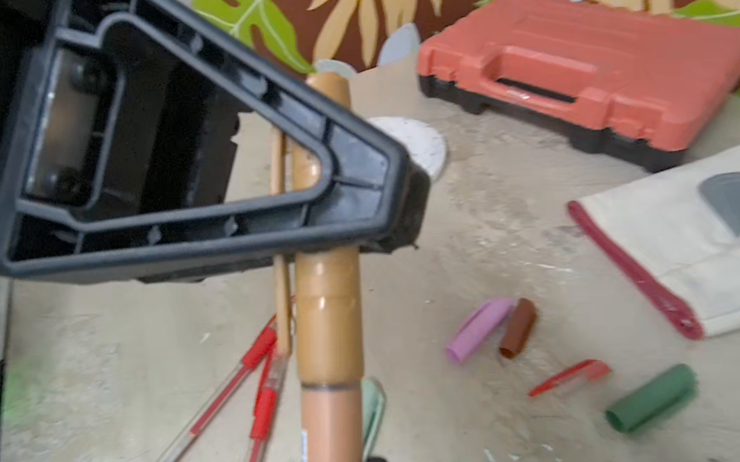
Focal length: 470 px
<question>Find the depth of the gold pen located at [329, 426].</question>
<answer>Roughly 85 mm</answer>
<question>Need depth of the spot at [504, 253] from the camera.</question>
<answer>Roughly 372 mm</answer>
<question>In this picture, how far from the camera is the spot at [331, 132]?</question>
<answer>Roughly 84 mm</answer>
